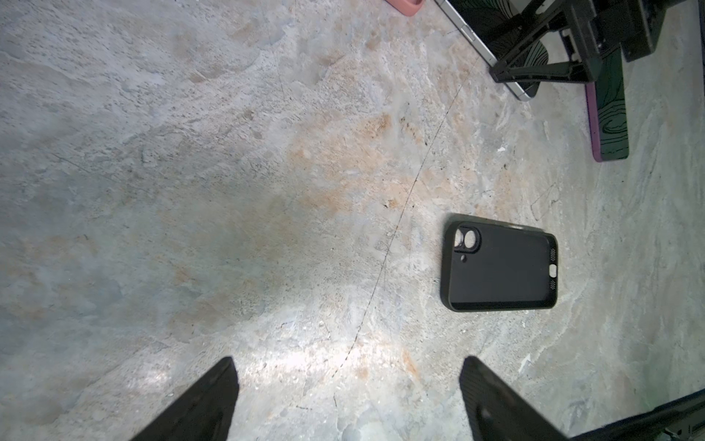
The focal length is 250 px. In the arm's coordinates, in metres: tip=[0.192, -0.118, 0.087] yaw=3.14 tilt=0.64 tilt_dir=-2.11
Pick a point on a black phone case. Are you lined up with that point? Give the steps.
Black phone case: at (495, 274)
Spot straight below the gripper: (302, 314)
Error right in the image ≈ 0.188 m
Error up in the image ≈ 0.017 m
Image right, in the arm's axes = (cos(yaw), sin(yaw)) = (cos(3.14), sin(3.14)) = (-1.000, 0.002)
Image up, in the arm's axes = (-sin(yaw), cos(yaw)) = (-0.002, -1.000)
Move = error right × image right + error up × image up = 0.188 × (-1.000, 0.002) + 0.017 × (-0.002, -1.000) = (-0.188, -0.017) m
New position = tip + move = (0.192, -0.118) + (-0.188, -0.017) = (0.004, -0.135) m
Distance to move = √((-0.188)² + (-0.017)²) = 0.189 m
Lined up (within 0.02 m)? 0.189 ≥ 0.02, so no
